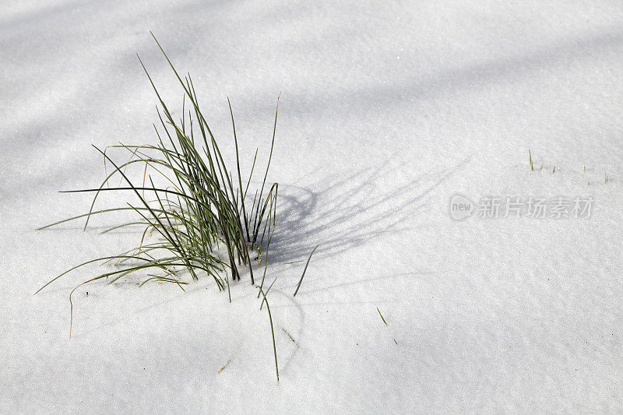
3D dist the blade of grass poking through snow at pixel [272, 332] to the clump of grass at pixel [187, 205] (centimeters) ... 14.7
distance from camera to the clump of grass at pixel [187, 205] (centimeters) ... 70.7
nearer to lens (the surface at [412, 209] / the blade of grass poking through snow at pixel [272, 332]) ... blade of grass poking through snow at pixel [272, 332]
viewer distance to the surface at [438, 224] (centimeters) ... 78.4
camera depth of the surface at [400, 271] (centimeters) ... 73.6
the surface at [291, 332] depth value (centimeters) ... 69.0
